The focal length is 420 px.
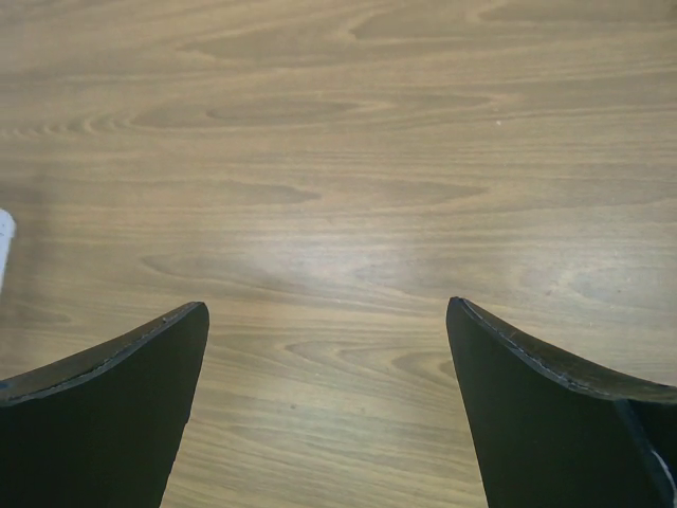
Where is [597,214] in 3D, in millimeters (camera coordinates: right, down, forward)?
(179, -30, 289)

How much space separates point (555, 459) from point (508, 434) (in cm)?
2.3

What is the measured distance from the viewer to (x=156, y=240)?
0.41m

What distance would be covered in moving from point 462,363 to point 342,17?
13.64 inches

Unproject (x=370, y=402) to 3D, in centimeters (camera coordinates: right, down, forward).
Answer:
(2.3, 11.2, 32.1)

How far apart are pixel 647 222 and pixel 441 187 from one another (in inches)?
5.53

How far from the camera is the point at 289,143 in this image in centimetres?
37.2

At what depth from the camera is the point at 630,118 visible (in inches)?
11.42

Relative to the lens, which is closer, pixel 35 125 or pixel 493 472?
pixel 493 472

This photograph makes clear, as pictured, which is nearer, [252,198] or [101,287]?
[252,198]

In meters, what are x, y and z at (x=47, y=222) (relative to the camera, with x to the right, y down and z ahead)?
(-0.323, -0.038, 0.454)

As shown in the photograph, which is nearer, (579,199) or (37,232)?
(579,199)

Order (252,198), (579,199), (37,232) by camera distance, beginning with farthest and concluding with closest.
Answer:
1. (37,232)
2. (252,198)
3. (579,199)

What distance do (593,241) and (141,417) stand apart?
0.972 ft

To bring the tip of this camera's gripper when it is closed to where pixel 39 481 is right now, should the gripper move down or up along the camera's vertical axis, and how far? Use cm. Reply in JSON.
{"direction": "down", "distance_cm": 1.8}

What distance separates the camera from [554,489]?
0.251 ft

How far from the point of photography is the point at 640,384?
75mm

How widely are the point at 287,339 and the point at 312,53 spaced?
0.836ft

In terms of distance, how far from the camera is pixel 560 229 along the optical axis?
0.969 ft

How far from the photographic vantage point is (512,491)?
95mm

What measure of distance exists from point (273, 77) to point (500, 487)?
0.38 m

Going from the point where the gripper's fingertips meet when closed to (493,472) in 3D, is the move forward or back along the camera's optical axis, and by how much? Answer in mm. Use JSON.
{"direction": "back", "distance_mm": 42}

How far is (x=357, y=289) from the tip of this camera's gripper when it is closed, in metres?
0.19

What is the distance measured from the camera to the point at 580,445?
0.07m

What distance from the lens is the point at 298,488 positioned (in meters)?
0.33

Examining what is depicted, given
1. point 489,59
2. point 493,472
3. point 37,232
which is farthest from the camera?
point 37,232

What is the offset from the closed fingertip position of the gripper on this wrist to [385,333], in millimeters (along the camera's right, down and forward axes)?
(40, 40, 175)
